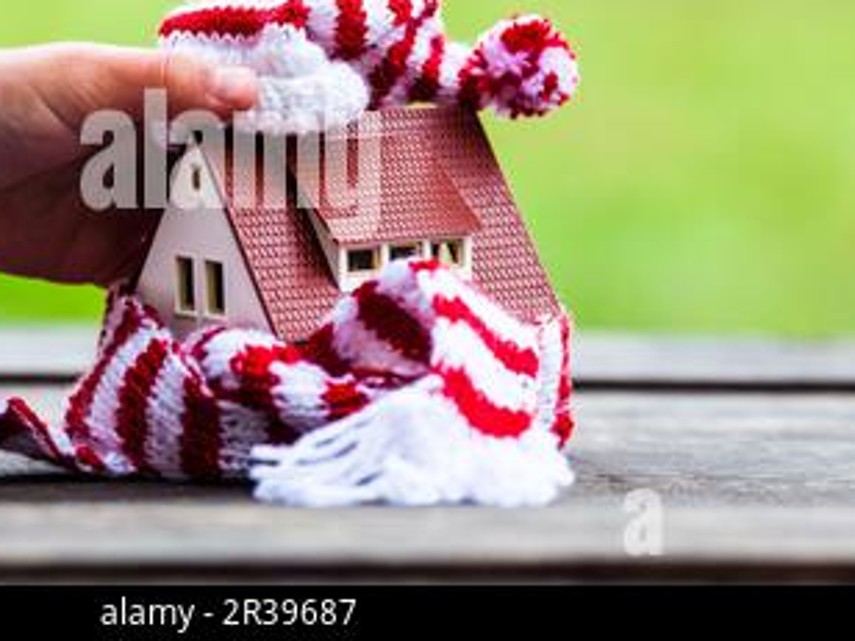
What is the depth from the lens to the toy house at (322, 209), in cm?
110.9
